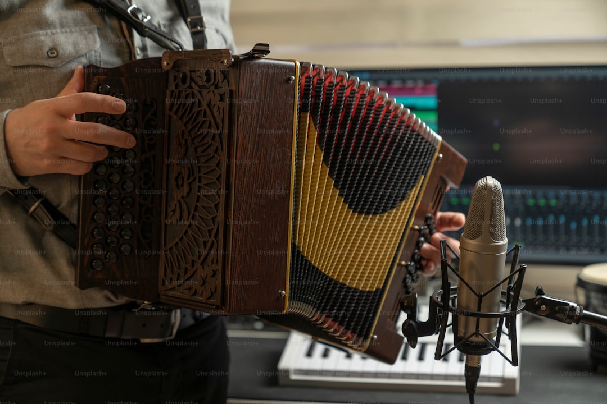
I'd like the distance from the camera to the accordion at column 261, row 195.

36.7 inches

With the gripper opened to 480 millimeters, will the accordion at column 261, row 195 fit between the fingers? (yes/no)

yes

